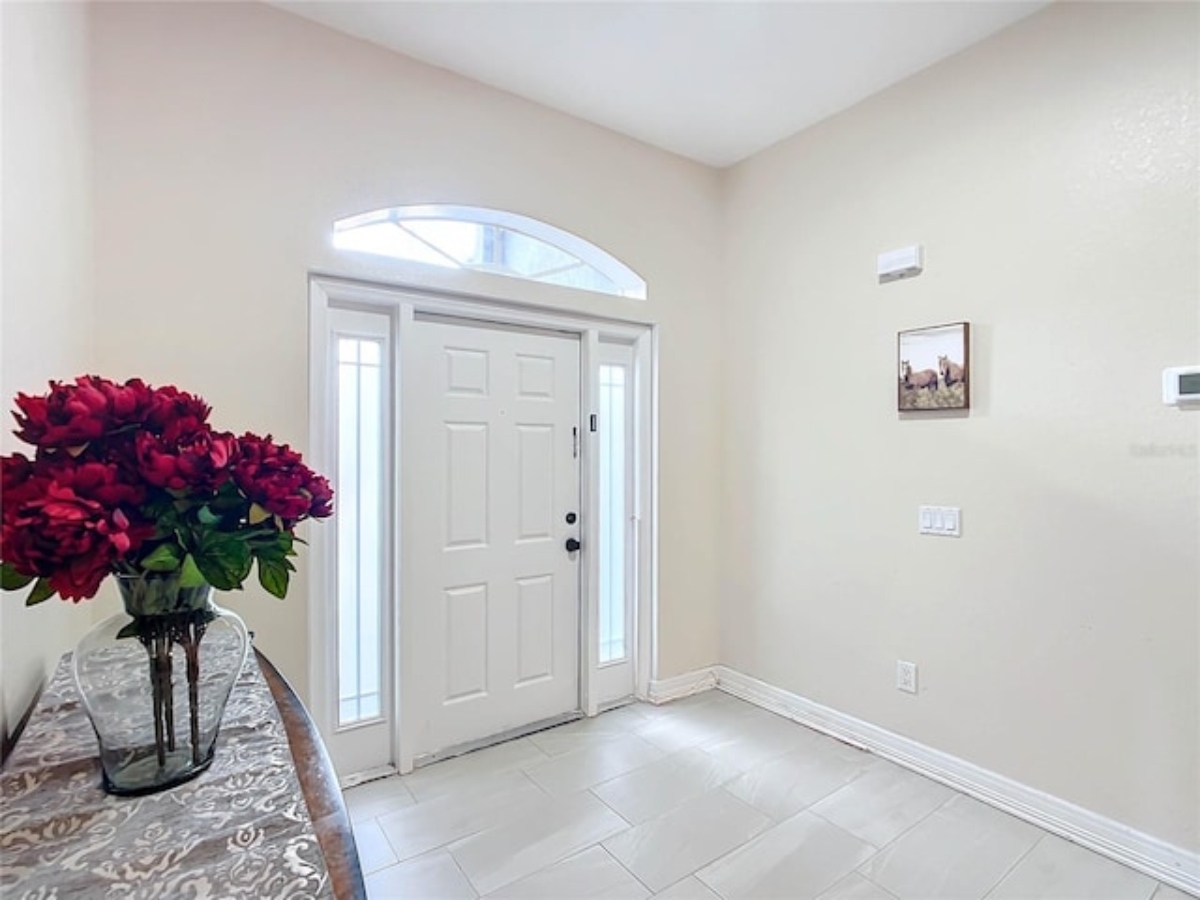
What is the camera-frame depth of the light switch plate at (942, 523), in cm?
258.8
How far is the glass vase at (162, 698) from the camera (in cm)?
94.8
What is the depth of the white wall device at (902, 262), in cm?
270.3
